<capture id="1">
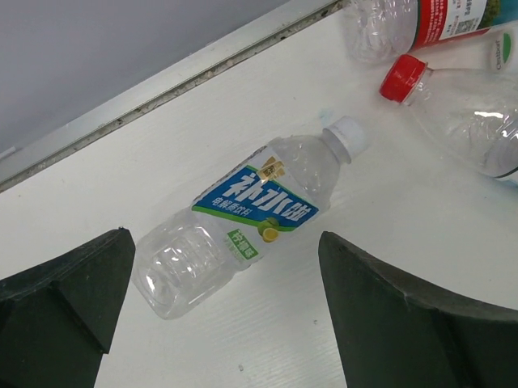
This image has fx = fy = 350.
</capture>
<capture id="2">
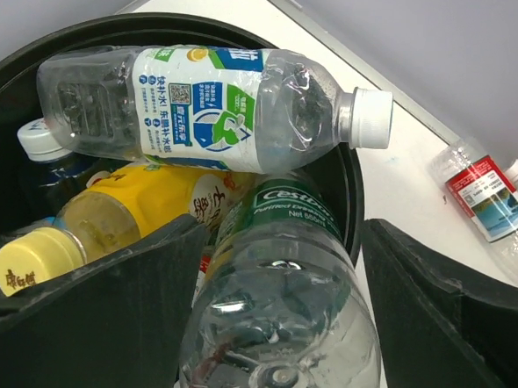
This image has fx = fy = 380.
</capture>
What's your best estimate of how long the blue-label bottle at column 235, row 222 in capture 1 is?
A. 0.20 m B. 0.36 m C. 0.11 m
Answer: A
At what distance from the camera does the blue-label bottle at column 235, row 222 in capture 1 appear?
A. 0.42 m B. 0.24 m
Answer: B
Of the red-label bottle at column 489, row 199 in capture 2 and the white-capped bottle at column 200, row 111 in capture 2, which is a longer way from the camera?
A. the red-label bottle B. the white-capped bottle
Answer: A
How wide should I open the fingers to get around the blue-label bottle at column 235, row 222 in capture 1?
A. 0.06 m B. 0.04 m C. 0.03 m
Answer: A
